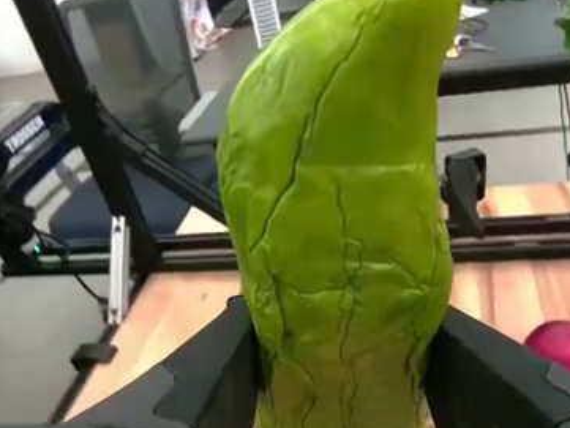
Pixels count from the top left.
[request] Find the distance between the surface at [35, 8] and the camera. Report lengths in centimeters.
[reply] About 58.2cm from the camera.
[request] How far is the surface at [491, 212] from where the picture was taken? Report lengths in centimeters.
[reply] Roughly 74.7cm.
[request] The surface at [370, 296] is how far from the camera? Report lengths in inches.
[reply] 3.3in.
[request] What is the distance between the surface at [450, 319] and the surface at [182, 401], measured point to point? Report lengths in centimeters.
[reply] 5.3cm or so.
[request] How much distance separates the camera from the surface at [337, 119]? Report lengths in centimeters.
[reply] I'd estimate 7.5cm.
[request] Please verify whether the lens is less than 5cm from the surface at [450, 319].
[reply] No.
